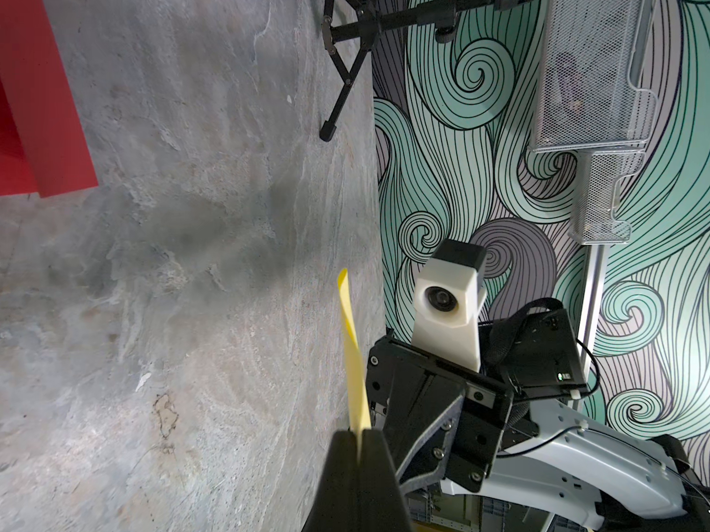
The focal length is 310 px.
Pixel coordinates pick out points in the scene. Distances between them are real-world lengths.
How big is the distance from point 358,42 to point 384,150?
8.09 inches

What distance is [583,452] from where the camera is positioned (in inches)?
13.01

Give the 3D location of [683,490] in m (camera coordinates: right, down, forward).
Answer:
(0.363, 0.233, 0.341)

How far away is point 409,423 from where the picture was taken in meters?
0.19

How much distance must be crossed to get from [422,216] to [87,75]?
617 mm

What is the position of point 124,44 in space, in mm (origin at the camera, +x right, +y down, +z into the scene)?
(-130, -117, 177)

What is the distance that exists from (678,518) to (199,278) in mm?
528

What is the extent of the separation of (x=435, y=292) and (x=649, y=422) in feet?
2.67

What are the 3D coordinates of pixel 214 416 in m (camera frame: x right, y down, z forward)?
(-0.111, 0.111, 0.247)

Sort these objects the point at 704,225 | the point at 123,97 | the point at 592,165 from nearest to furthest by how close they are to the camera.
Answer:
the point at 123,97 < the point at 592,165 < the point at 704,225

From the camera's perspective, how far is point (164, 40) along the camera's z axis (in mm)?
200

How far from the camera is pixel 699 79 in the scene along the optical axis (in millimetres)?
496

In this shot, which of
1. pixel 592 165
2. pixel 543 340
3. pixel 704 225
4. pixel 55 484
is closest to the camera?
pixel 55 484

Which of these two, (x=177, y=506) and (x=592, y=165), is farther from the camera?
(x=592, y=165)

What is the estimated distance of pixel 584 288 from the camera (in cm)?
61.4

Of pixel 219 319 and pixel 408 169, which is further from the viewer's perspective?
pixel 408 169

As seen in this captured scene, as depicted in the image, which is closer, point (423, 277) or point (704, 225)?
point (423, 277)

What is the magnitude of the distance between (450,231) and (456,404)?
534mm

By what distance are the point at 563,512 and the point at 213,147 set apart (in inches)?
21.72

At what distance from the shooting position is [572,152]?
1.905 feet

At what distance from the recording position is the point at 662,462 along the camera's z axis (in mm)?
356

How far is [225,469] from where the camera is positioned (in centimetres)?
25.9

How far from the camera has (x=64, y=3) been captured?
0.499ft
